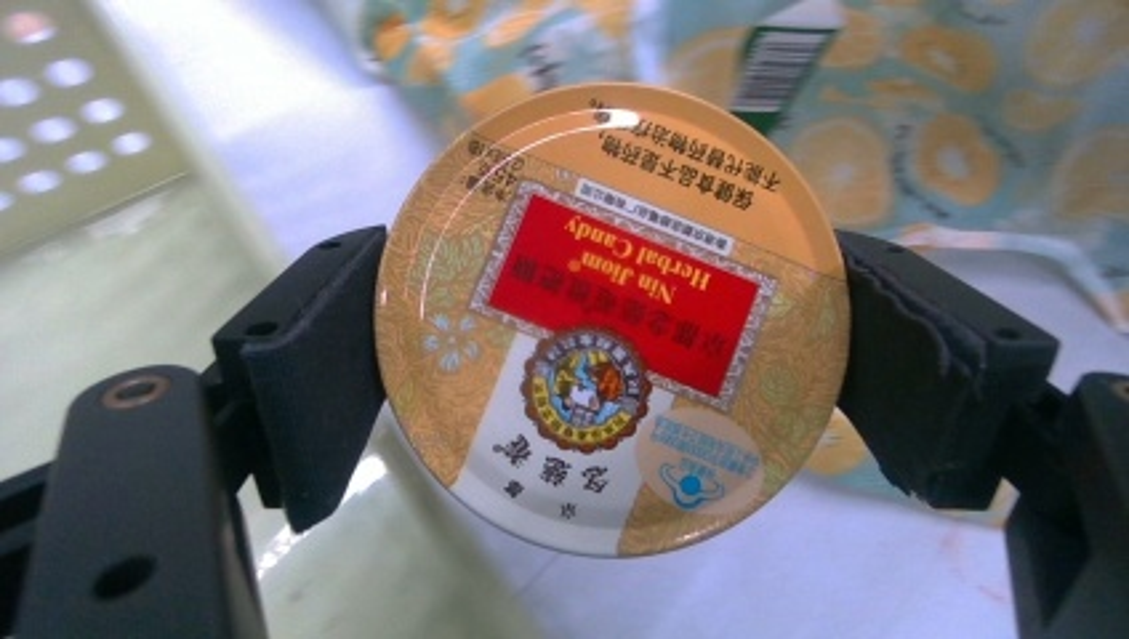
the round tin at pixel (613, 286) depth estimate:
7.9 cm
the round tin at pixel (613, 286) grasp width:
6.5 cm
